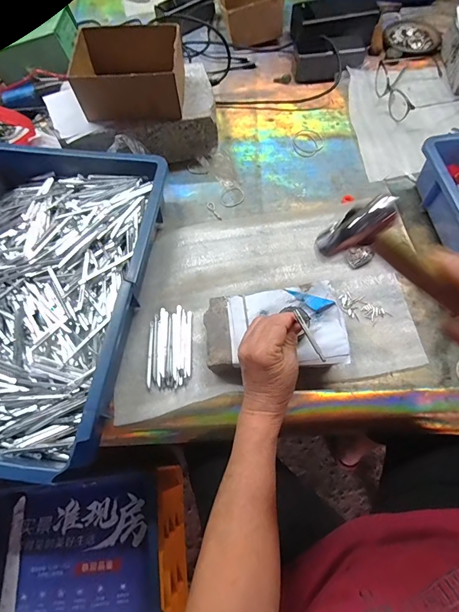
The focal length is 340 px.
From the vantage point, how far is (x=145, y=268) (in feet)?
1.613

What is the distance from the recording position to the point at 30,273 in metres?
0.448

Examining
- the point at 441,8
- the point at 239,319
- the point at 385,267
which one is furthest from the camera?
the point at 441,8

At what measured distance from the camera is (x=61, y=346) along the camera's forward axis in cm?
42.9

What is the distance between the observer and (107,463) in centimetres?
60.4

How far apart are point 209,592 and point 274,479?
101mm

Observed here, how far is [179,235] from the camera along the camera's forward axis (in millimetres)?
499

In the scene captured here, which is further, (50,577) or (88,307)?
(50,577)

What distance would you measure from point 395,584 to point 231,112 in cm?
67.9

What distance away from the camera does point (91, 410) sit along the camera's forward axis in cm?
34.2

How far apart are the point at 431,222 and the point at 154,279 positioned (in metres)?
0.421

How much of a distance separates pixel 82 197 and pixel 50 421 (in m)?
0.314

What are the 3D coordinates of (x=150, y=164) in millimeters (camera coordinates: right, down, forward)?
(-116, -207, 494)

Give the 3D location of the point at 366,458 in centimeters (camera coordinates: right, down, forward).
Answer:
(33.8, 37.4, 83.3)

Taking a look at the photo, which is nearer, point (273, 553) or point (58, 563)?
point (273, 553)

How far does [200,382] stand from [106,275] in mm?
190

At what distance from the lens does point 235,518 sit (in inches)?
11.66

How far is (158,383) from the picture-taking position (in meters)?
0.424

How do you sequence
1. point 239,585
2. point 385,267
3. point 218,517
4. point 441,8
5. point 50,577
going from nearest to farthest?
point 239,585, point 218,517, point 385,267, point 50,577, point 441,8

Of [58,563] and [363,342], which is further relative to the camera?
[58,563]

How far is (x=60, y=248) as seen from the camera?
461mm

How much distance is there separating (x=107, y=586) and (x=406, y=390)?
0.557 metres

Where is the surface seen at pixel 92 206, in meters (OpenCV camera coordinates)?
(-0.199, -0.145, 0.490)
